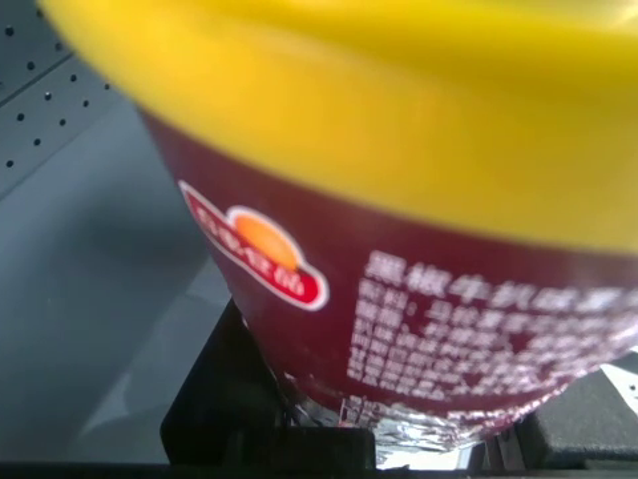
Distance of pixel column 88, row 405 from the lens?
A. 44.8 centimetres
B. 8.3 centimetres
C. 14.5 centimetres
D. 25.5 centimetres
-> D
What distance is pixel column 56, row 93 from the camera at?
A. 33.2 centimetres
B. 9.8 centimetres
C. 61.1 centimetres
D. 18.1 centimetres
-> A
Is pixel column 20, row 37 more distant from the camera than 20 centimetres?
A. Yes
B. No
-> A
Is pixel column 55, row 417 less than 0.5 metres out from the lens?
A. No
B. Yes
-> B
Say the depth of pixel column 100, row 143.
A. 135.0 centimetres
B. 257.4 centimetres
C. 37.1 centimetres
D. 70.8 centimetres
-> C
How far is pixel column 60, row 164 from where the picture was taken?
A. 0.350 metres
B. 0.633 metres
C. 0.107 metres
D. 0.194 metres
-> A
